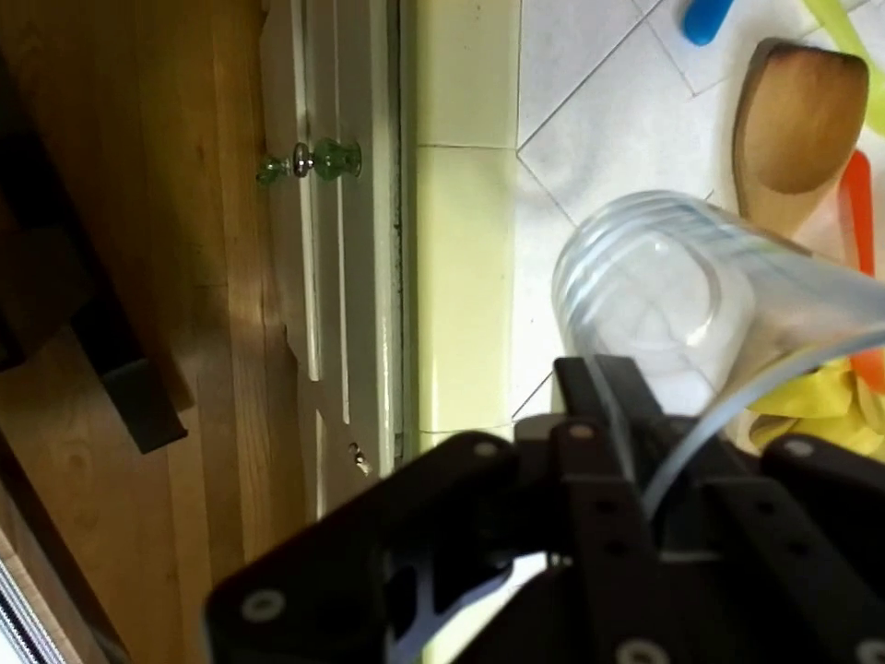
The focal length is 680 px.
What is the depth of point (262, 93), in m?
1.142
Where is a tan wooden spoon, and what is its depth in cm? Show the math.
Pixel: (806, 86)
Opposite edges: (734, 128), (851, 154)
Size in the image = sqrt((851 - 734)^2 + (154 - 128)^2) = 120 px
Physical size ≈ 7.1 cm
Depth = focal length * physical size / size in the image = 680 * 7.1 / 120 = 40.2 cm
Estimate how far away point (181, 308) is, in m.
1.159
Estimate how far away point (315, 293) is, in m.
0.727
